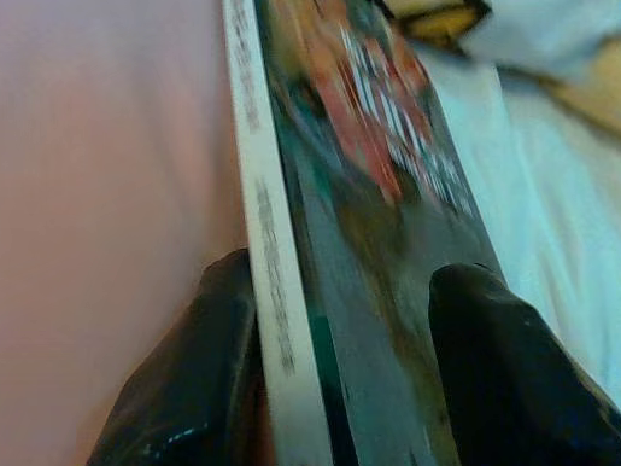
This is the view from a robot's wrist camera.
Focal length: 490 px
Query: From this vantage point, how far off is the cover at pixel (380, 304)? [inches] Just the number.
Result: 4.2
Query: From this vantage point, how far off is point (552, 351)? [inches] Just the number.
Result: 2.6
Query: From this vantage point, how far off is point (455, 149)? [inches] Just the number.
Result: 9.4
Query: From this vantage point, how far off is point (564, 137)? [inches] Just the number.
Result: 10.9
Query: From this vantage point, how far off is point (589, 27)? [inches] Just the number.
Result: 10.1
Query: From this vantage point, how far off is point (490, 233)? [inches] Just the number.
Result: 9.2
